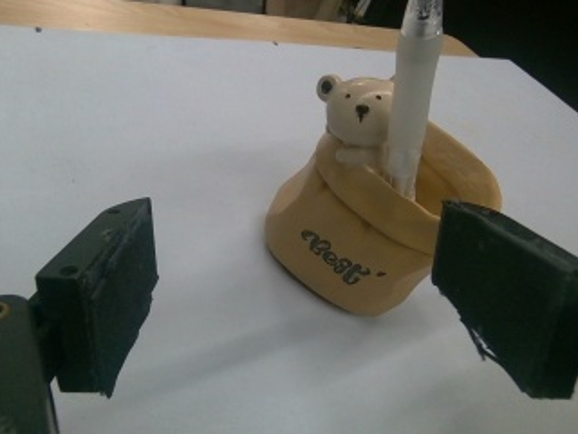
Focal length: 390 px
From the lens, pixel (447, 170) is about 20 cm away.
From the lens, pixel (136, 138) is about 23 cm away.
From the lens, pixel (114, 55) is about 28 cm away.
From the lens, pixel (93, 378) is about 7 cm away.
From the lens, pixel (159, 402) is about 14 cm away.
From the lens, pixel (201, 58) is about 31 cm away.
